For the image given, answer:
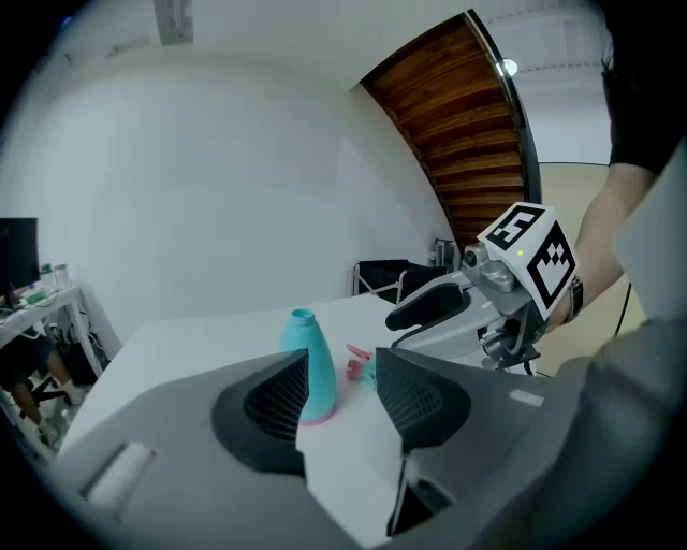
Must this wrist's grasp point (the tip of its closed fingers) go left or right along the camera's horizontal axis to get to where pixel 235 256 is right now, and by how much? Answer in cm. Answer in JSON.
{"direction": "left", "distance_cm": 71.0}

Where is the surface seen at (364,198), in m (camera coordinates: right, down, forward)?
(0.188, -0.673, 1.400)

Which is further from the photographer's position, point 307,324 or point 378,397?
point 378,397

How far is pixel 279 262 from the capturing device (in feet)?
3.61

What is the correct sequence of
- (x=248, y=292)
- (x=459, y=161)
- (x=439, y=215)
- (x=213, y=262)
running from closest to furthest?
(x=213, y=262), (x=248, y=292), (x=459, y=161), (x=439, y=215)

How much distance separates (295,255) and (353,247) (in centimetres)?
52.6

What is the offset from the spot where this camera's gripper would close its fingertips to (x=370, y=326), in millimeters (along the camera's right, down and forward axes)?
(64, 91, 305)

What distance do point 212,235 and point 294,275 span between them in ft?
2.04

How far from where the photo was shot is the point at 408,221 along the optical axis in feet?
5.90

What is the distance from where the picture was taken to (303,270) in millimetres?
1206

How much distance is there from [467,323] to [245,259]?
1150 mm

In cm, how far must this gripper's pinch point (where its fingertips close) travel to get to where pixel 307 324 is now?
6.3

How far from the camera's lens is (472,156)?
1343mm

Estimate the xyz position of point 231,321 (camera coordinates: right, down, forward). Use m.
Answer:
(-0.307, 0.137, 0.380)

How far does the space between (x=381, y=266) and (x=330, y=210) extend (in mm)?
711

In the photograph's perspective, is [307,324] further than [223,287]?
No

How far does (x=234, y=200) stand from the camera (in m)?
0.86

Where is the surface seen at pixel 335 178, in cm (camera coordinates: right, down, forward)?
(-6.9, -75.5, 121.0)

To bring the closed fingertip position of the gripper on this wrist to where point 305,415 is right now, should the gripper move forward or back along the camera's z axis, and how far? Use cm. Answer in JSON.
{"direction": "forward", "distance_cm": 4.4}

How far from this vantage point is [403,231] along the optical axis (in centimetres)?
177.3

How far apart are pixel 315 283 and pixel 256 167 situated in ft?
3.10

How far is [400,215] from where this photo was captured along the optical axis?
67.15 inches

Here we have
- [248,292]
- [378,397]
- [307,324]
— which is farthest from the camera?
[248,292]

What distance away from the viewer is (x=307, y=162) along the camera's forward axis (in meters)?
1.06

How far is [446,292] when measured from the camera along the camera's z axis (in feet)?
0.59

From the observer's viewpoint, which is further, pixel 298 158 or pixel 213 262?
pixel 298 158

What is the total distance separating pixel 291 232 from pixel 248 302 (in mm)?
580
